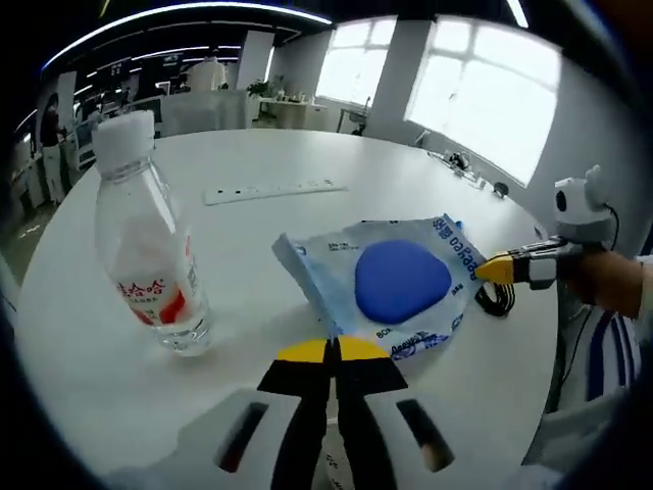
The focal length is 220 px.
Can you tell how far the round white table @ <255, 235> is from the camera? ~27.7 centimeters.
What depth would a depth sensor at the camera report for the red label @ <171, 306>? ~9.2 centimeters.
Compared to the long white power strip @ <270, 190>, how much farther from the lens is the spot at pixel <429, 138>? ~176.9 centimeters.
